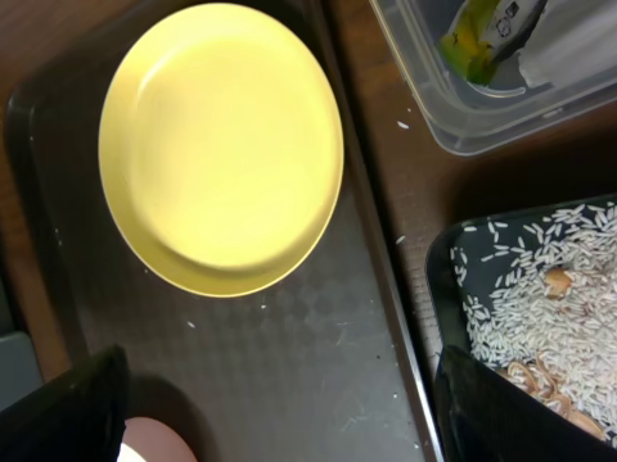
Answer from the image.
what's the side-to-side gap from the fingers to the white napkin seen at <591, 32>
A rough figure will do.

Right: 122 mm

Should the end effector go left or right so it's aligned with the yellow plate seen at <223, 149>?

Left

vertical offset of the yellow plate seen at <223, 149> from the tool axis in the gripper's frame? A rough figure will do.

Up: 3 mm

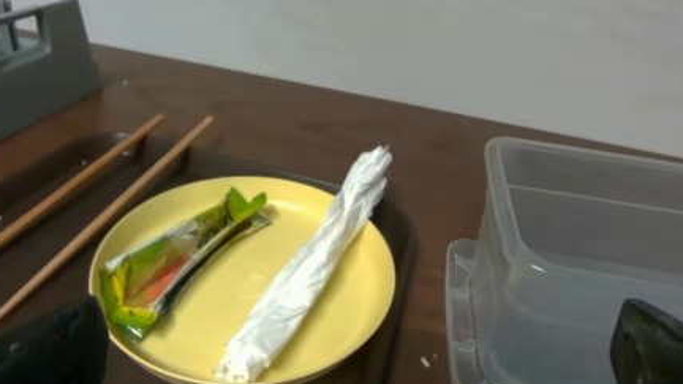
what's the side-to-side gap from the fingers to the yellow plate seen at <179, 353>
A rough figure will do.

Left: 95 mm

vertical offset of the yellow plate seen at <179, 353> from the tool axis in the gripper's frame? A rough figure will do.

Down: 142 mm

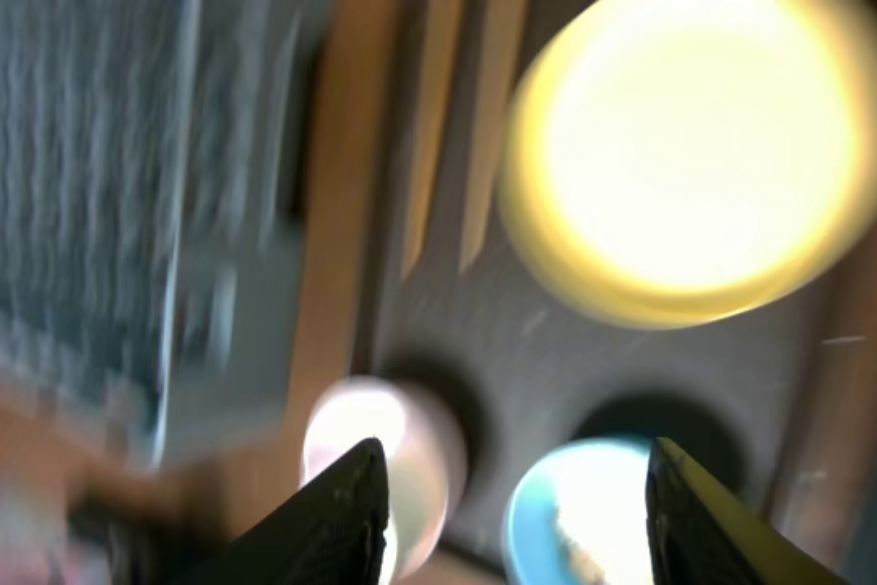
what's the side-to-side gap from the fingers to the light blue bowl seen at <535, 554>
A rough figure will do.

Right: 14 mm

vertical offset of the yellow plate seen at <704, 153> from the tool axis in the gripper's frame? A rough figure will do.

Up: 21 mm

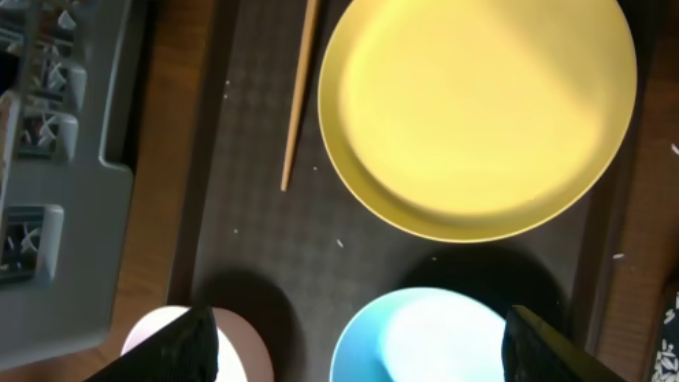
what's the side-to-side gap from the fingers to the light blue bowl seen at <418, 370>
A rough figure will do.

Right: 40 mm

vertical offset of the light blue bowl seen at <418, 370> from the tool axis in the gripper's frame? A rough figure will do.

Down: 155 mm

